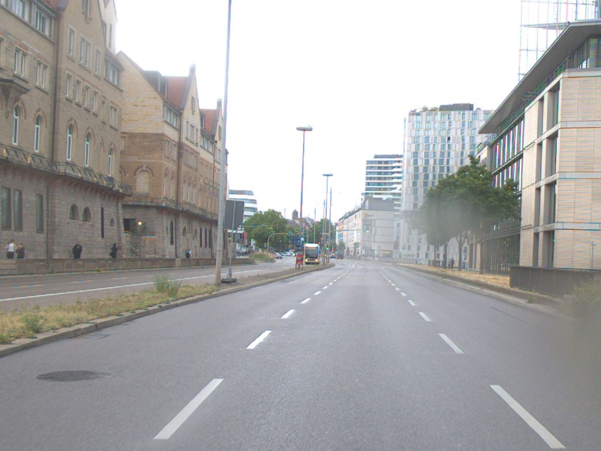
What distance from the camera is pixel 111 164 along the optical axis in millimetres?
69025

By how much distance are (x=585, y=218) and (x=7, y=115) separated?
132 feet

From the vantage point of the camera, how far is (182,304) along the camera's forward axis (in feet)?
74.7

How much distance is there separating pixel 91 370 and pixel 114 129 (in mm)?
60619

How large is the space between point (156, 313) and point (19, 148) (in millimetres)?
34529

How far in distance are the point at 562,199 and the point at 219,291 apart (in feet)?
127

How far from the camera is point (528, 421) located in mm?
7258

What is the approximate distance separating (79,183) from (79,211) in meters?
2.03

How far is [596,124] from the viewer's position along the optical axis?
59431 millimetres

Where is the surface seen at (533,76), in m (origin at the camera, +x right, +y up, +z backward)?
(22.62, 13.81, -77.81)

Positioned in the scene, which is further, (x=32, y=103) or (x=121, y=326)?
(x=32, y=103)

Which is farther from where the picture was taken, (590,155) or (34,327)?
(590,155)

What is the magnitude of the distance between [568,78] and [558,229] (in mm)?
10944

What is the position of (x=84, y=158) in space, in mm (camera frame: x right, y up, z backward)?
(-15546, 4612, -60319)

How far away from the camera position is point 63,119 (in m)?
55.9

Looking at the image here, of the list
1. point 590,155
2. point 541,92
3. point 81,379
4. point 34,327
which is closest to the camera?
point 81,379

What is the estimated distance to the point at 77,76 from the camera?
58.2 metres

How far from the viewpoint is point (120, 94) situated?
230ft

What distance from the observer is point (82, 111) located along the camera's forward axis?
5952 cm

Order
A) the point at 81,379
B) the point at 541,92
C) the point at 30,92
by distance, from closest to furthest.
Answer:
1. the point at 81,379
2. the point at 30,92
3. the point at 541,92

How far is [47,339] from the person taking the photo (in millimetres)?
12946

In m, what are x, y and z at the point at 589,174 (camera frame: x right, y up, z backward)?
(21.66, 3.68, -59.49)

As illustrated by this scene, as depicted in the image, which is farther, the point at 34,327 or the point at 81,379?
the point at 34,327
